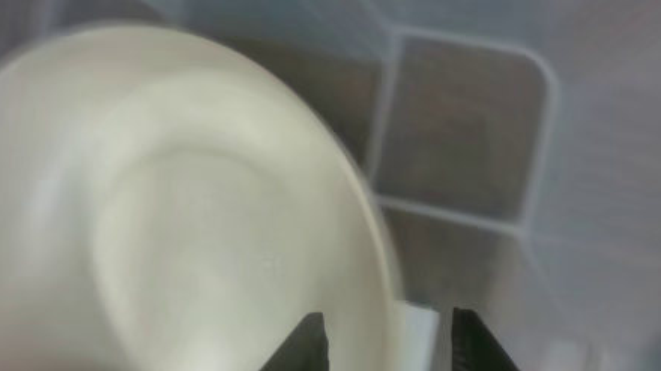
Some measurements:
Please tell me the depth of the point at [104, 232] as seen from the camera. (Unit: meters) ~0.231 metres
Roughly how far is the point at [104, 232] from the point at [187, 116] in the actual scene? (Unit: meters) ~0.070 metres
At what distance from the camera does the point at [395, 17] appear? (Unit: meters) ~0.208 metres
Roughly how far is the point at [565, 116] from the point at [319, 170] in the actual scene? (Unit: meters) ~0.105 metres
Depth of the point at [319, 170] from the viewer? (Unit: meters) ~0.195 metres
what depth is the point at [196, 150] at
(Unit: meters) ~0.214 metres
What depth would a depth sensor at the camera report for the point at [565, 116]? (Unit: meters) ~0.195 metres
